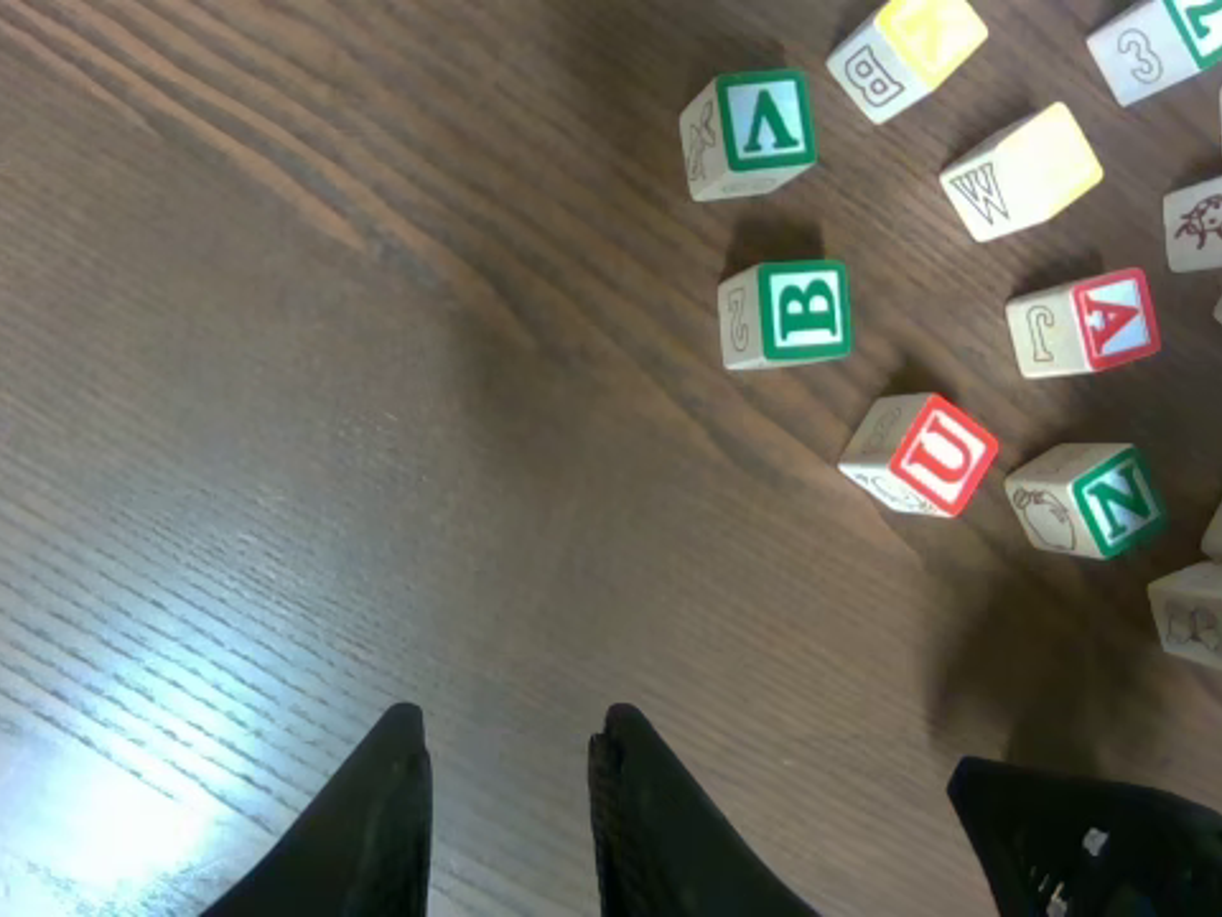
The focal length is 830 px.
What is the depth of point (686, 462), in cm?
28.2
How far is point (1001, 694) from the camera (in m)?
0.30
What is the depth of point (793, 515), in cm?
28.9
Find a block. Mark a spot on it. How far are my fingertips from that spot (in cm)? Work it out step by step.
Where the fingertips would meet: at (496, 752), depth ≈ 9.5 cm
Block: at (920, 454), depth ≈ 26.2 cm
Forward = object depth − fingertip depth = 26.2 − 9.5 = 16.7 cm
Right of the fingertips ≈ 13.3 cm
Down from the fingertips ≈ -3.5 cm
Straight-line distance = √(forward² + right² + down²) = √(16.7² + 13.3² + (-3.5)²) = 21.6 cm
